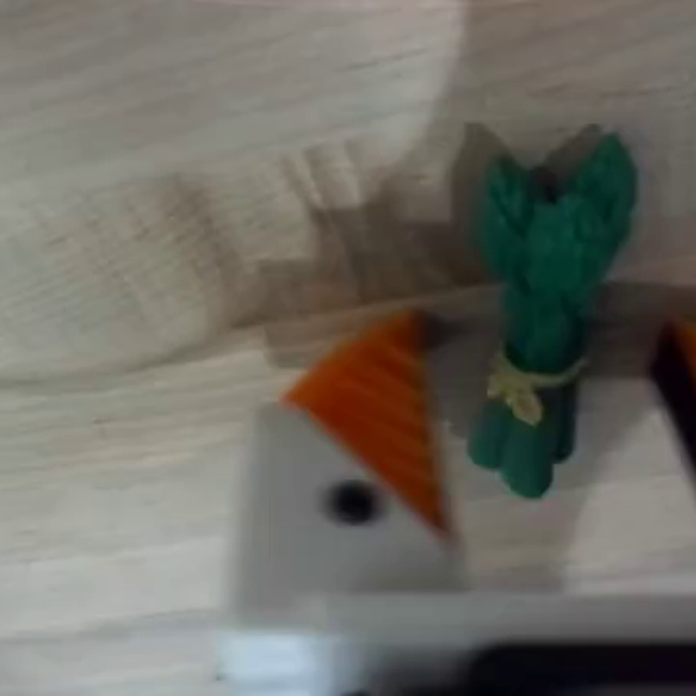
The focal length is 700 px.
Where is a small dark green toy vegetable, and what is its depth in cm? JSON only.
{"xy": [544, 331], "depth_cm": 16.6}
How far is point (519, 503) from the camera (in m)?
0.219
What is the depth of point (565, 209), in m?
0.152
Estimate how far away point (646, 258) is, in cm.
17.5
